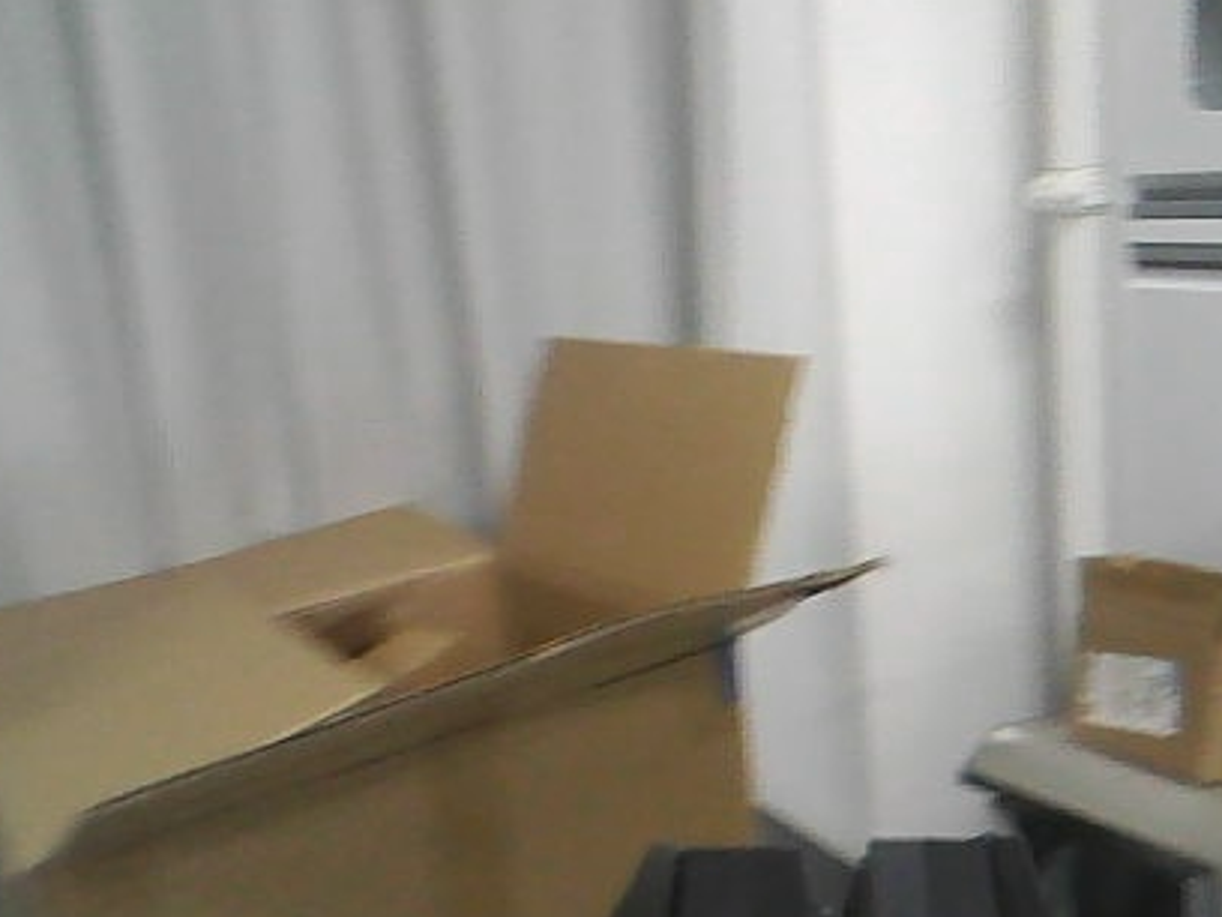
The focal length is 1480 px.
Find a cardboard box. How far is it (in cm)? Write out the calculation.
Location: (1181, 681)
Endpoints: (1165, 774), (1193, 566)
Size in the image = sqrt((1193 - 1165)^2 + (774 - 566)^2) = 210 px
Actual size ≈ 21.4 cm
Depth = focal length * actual size / size in the image = 1480 * 21.4 / 210 = 150.8 cm
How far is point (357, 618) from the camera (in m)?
1.333
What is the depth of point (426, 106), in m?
1.471
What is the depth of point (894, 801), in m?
1.843
